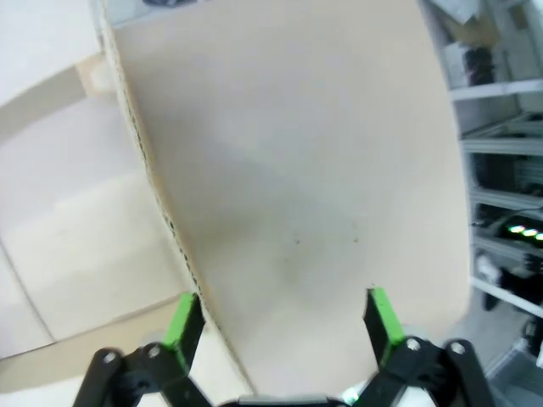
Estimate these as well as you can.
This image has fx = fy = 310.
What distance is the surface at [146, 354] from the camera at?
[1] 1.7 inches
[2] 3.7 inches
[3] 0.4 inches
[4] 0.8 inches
[2] 3.7 inches
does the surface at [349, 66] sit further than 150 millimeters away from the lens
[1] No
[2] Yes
[2] Yes
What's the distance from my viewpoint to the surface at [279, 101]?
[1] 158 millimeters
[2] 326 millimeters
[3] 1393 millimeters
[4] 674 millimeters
[2] 326 millimeters
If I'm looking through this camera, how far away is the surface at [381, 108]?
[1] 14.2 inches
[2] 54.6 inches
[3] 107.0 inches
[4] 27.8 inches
[1] 14.2 inches
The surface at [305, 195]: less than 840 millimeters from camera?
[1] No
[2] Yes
[2] Yes
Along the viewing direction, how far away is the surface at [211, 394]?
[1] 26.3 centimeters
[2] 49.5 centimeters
[1] 26.3 centimeters
